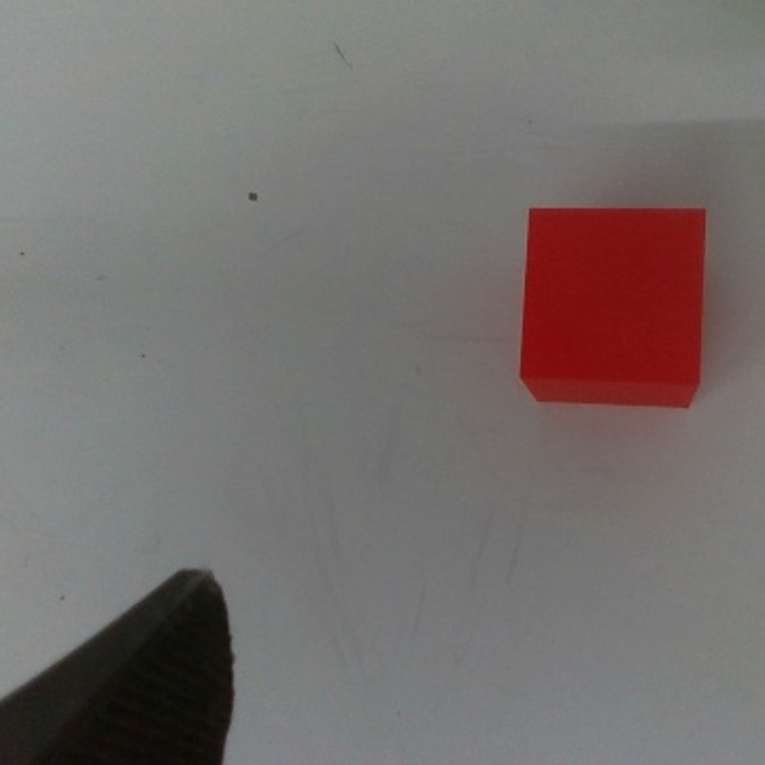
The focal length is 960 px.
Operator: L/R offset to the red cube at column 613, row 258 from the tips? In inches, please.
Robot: From here, 1.3 in right.
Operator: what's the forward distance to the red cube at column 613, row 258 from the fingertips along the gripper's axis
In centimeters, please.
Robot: 15.8 cm from the fingertips.
